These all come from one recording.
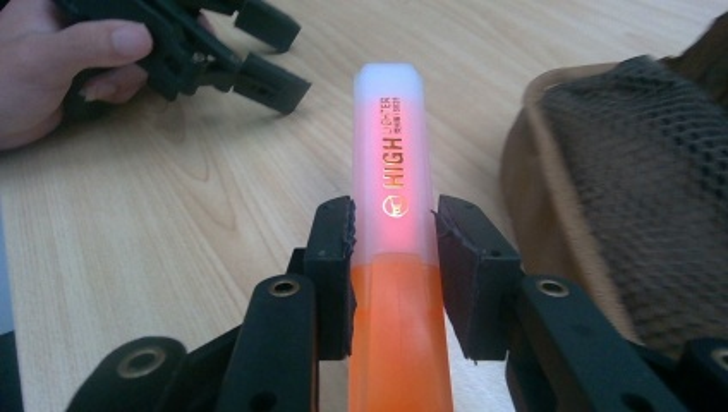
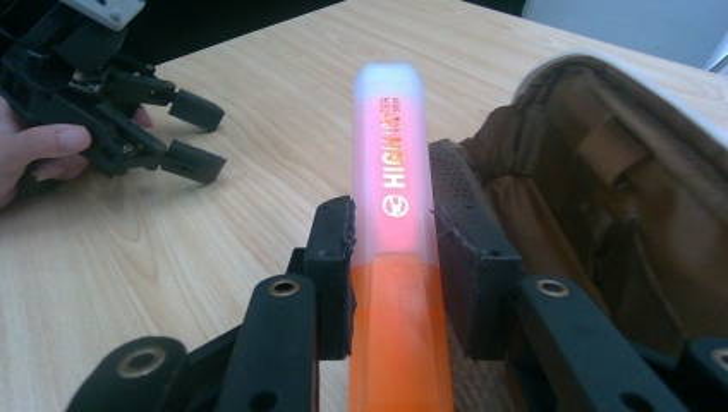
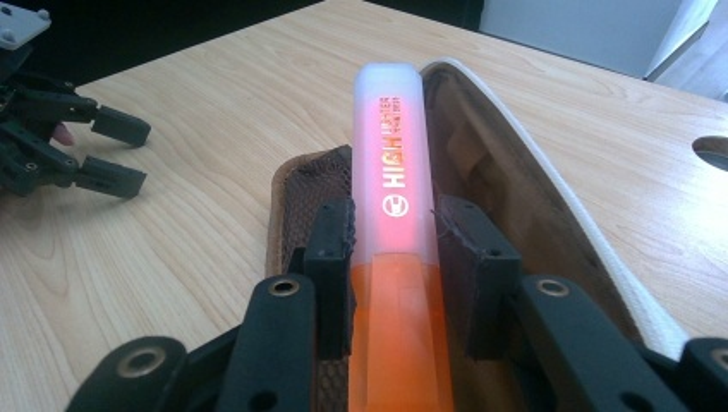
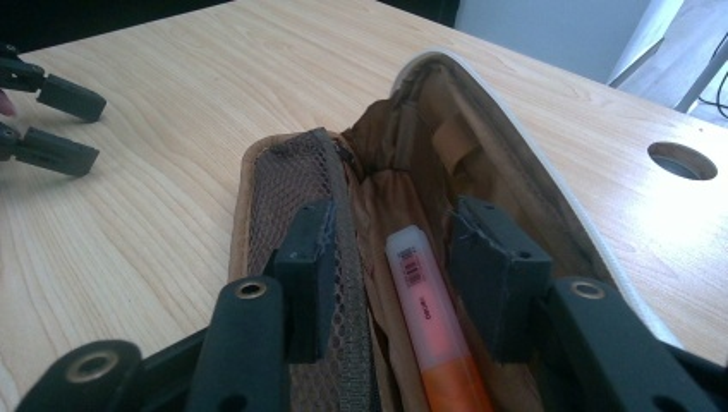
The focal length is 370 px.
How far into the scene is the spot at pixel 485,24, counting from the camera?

174.5 cm

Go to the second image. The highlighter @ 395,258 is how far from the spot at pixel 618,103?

13.5 cm

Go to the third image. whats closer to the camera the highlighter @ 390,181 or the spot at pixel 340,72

the highlighter @ 390,181

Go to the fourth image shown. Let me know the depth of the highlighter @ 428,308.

18.3 cm

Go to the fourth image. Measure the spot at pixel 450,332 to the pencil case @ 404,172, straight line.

11.5 cm

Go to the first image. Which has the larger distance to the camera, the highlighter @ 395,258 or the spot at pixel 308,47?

the spot at pixel 308,47

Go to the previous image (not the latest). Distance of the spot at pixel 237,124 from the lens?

35.7 cm

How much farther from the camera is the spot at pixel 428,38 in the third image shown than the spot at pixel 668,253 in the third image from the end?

33.6 cm

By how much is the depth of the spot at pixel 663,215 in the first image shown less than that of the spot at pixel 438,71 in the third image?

6.6 cm

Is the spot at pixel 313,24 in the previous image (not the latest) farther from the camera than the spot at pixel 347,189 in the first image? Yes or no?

yes

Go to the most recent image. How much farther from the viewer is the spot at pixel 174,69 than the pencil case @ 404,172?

12.9 cm

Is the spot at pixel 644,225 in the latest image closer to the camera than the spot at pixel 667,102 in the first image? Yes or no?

no

